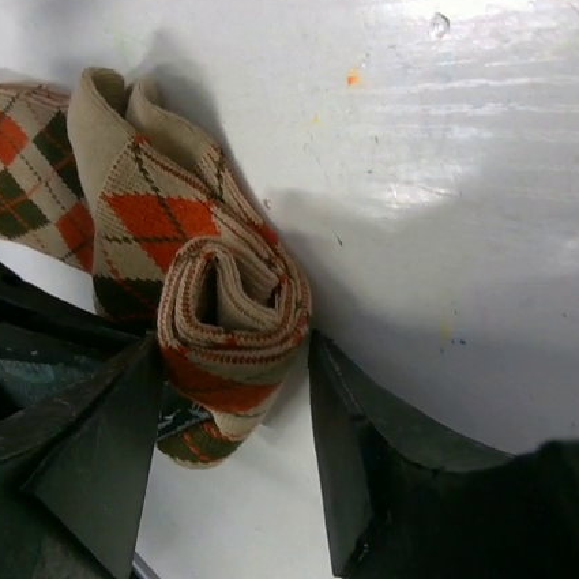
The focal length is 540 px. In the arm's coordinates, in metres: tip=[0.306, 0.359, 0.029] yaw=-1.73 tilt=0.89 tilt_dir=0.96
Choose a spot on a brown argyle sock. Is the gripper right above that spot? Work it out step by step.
Brown argyle sock: pixel (3, 168)
Spot straight below the gripper: (280, 324)
Offset right in the image ~ -0.167 m
Offset up in the image ~ 0.012 m
Image right, in the arm's axes = (cos(yaw), sin(yaw)) = (cos(-1.73), sin(-1.73)) = (-0.159, -0.987)
Image up, in the arm's axes = (-sin(yaw), cos(yaw)) = (0.987, -0.159)
Move = offset right * image right + offset up * image up = -0.167 * (-0.159, -0.987) + 0.012 * (0.987, -0.159) = (0.038, 0.163) m
Target = tip + move = (0.306, 0.359) + (0.038, 0.163) = (0.344, 0.522) m
Length of the move = sqrt(0.038**2 + 0.163**2) = 0.167 m
Lined up (within 0.02 m)? 0.167 >= 0.02, so no
